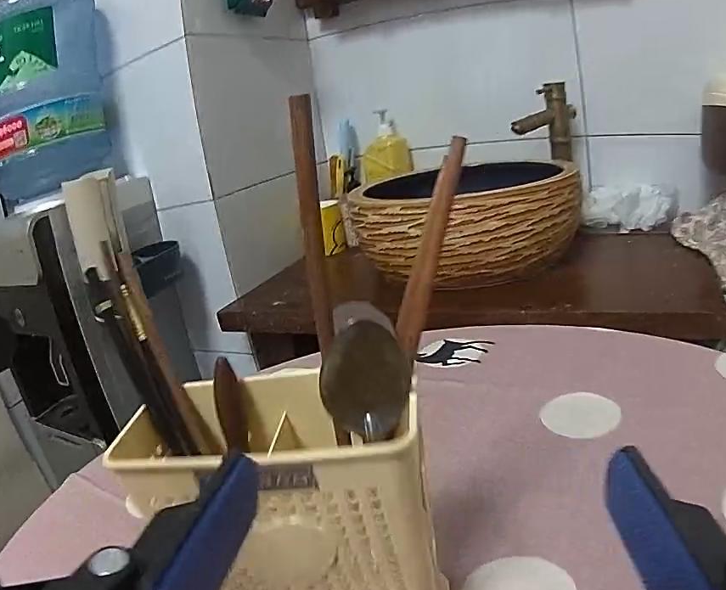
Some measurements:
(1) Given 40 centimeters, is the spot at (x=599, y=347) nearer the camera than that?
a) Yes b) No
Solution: b
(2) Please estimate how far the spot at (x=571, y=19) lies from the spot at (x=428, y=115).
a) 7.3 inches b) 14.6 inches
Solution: b
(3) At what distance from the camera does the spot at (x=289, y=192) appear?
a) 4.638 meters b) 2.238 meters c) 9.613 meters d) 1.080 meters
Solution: d
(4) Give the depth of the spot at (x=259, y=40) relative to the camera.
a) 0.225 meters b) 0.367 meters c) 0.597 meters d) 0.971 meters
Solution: d
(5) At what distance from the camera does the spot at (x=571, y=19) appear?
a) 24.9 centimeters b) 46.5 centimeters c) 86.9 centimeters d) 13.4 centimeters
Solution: c
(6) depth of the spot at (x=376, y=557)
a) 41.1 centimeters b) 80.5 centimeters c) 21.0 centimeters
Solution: c
